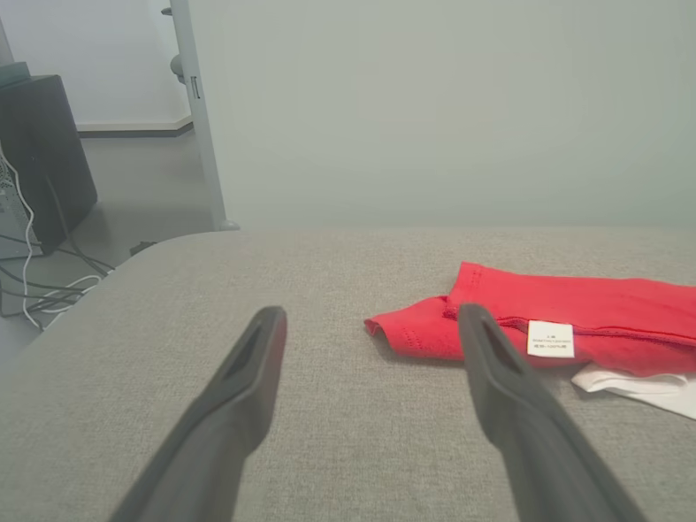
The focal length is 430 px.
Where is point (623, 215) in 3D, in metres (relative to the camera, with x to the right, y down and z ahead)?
(0.525, -0.088, 0.798)

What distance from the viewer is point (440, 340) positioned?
28.2 cm

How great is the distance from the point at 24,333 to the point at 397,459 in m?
1.190

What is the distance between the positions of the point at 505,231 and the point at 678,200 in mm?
533

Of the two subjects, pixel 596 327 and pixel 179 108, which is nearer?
pixel 596 327

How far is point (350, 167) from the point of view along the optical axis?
0.816 metres

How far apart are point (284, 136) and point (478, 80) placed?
348 mm

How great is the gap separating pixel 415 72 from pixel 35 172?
1.206 meters

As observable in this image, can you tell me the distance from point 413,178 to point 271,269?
45.6 centimetres

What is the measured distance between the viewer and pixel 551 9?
66.5cm

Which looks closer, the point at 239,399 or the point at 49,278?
the point at 239,399

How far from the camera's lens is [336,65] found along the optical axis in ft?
2.425

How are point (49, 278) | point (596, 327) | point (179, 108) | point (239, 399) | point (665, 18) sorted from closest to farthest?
1. point (239, 399)
2. point (596, 327)
3. point (665, 18)
4. point (49, 278)
5. point (179, 108)

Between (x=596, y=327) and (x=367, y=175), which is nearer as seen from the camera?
(x=596, y=327)

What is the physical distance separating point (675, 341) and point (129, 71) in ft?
10.458

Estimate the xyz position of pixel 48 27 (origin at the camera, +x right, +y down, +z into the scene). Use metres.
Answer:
(-1.780, -1.387, 2.719)

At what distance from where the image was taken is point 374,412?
259mm

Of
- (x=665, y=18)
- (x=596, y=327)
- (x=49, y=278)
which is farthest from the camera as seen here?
(x=49, y=278)

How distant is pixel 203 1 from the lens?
72.0 centimetres

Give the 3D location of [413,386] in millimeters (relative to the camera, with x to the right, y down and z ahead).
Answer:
(42, 81, 274)

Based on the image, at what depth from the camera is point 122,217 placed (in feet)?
5.702

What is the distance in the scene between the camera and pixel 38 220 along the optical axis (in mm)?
1336

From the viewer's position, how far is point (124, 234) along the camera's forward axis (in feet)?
5.196
